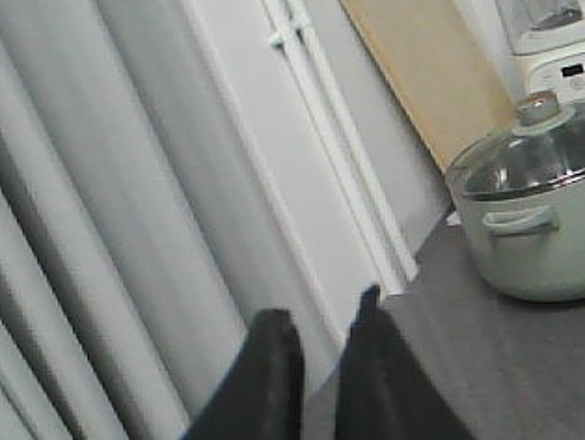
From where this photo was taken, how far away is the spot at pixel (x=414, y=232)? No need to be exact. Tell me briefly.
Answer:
It's roughly 1.18 metres from the lens.
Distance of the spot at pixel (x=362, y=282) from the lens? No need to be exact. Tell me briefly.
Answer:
The spot at pixel (x=362, y=282) sits about 1.09 metres away.
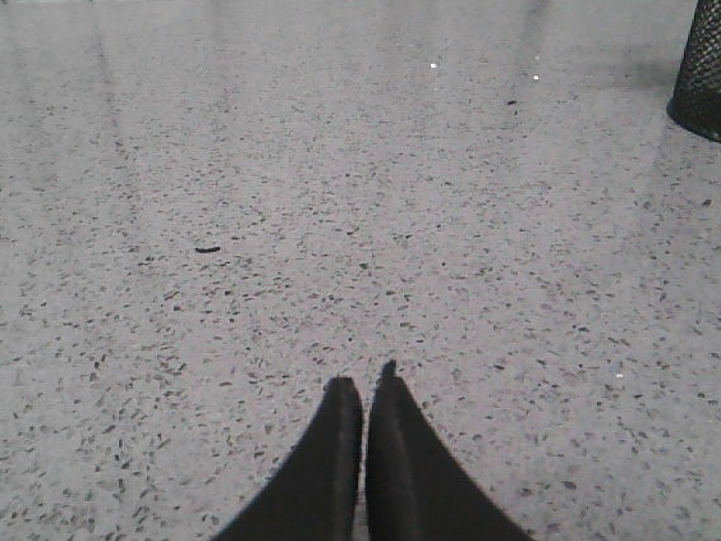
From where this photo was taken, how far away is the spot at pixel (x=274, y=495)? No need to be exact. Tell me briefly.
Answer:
It's roughly 0.08 metres from the lens.
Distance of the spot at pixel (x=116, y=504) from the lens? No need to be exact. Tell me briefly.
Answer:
The spot at pixel (x=116, y=504) sits about 0.15 metres away.
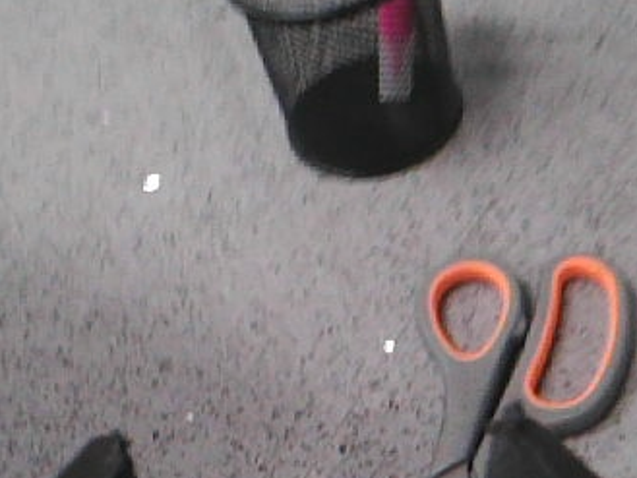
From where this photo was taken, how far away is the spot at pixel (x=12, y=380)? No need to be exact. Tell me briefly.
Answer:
It's roughly 0.39 metres from the lens.
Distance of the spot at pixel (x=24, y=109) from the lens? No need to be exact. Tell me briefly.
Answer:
The spot at pixel (x=24, y=109) sits about 0.50 metres away.
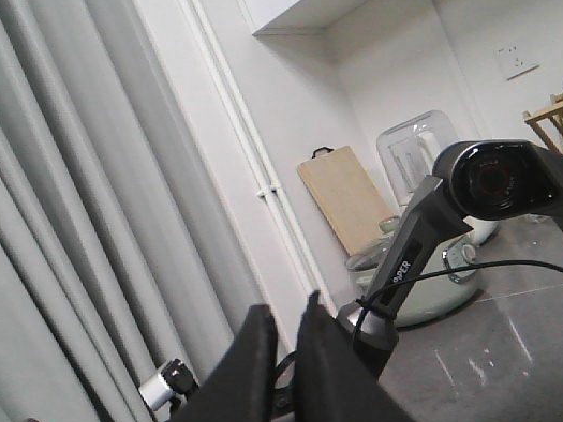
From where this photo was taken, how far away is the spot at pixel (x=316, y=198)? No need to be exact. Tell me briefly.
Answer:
It's roughly 1.29 metres from the lens.
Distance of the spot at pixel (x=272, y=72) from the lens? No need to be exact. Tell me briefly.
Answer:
The spot at pixel (x=272, y=72) sits about 1.34 metres away.
